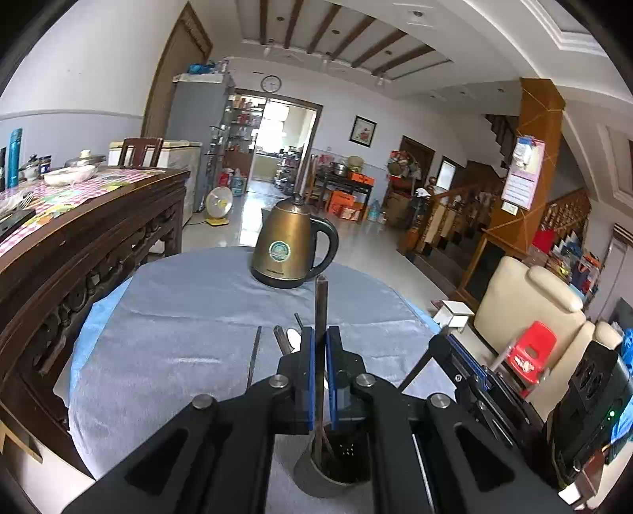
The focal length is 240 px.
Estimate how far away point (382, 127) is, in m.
4.292
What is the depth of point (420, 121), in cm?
427.1
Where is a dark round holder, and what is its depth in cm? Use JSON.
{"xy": [336, 471], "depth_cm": 20.1}
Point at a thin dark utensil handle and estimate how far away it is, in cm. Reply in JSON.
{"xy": [321, 301], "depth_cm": 14.3}
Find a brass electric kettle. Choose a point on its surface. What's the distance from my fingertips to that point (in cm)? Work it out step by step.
Where the fingertips would meet: pixel (315, 335), depth ≈ 13.1 cm
Brass electric kettle: pixel (293, 245), depth ≈ 59.4 cm
Forward = object depth - fingertip depth = 59.4 - 13.1 = 46.3 cm
Right of the fingertips ≈ -5.5 cm
Down from the fingertips ≈ -9.9 cm
Straight-line distance = √(forward² + right² + down²) = √(46.3² + (-5.5)² + (-9.9)²) = 47.7 cm
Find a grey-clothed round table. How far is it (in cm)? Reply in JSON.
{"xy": [178, 336], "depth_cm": 38.3}
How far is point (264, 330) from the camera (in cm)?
47.3
